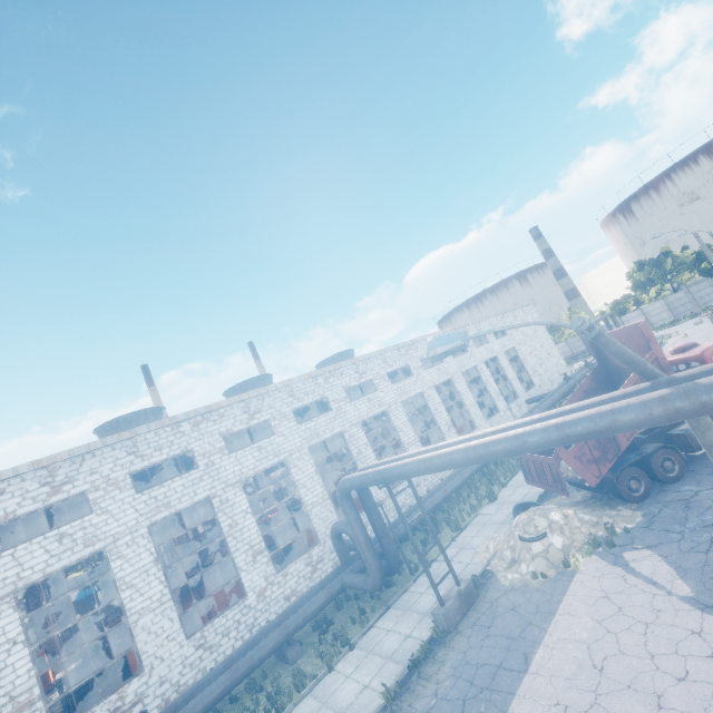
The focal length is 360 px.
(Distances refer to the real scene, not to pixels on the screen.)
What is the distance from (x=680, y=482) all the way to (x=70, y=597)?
39233mm

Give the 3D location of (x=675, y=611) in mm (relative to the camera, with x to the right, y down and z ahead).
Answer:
(7519, 5997, 8398)

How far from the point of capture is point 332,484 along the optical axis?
122 feet

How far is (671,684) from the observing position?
6957 mm

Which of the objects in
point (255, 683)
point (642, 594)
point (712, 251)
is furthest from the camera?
point (712, 251)

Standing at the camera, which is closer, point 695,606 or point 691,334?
point 695,606

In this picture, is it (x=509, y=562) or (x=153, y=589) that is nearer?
(x=509, y=562)

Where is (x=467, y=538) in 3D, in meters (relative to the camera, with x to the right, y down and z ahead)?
(5.20, 8.55, 16.73)

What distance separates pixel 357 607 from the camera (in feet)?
50.2

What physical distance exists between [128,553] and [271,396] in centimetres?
1009

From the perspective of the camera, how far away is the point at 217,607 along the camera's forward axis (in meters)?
18.8

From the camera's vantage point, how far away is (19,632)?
1291cm

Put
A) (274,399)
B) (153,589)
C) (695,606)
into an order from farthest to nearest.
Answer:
1. (274,399)
2. (153,589)
3. (695,606)

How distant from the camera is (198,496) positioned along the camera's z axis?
17.8 meters

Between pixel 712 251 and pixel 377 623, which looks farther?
pixel 712 251

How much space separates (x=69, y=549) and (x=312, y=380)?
47.4 feet

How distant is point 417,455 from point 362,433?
1307 cm

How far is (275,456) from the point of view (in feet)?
68.0

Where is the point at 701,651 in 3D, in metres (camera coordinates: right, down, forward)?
(7.05, 6.03, 7.29)

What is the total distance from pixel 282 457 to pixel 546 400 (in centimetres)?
2599

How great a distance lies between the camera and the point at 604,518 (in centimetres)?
1280

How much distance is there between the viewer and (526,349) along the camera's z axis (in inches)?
1698

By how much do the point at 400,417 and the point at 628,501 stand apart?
15.7 meters
